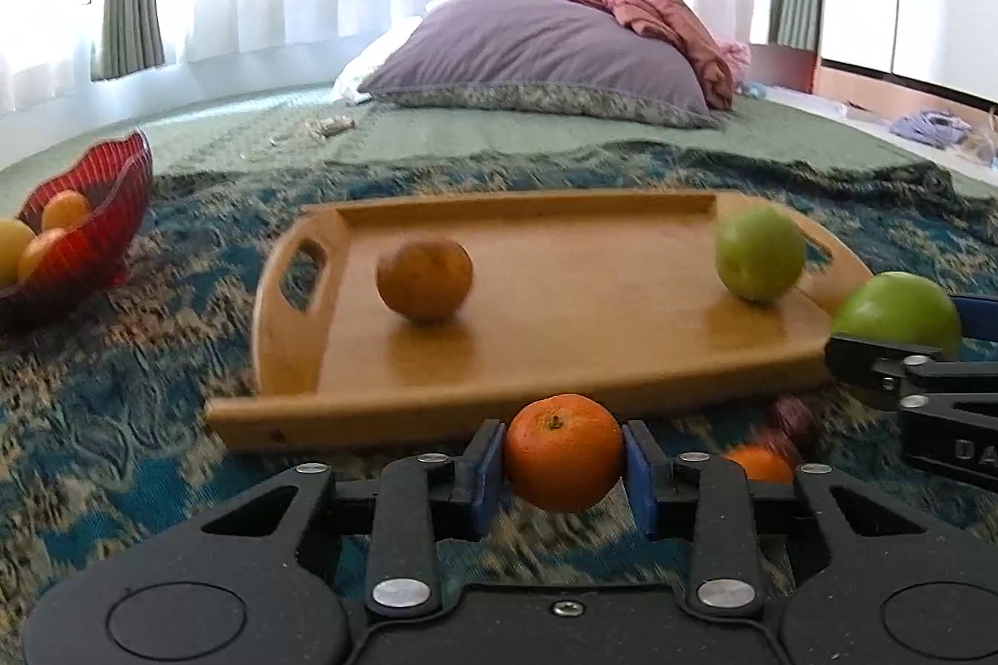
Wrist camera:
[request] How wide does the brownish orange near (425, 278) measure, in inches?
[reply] Just about 1.9 inches.
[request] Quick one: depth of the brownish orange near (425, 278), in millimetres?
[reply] Around 260 millimetres.
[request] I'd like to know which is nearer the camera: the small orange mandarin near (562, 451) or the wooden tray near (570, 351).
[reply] Going with the small orange mandarin.
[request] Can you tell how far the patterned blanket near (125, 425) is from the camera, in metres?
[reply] Somewhere near 0.200 metres.
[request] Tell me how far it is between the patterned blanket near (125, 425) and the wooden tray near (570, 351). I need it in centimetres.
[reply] About 23.1 centimetres, straight-line.
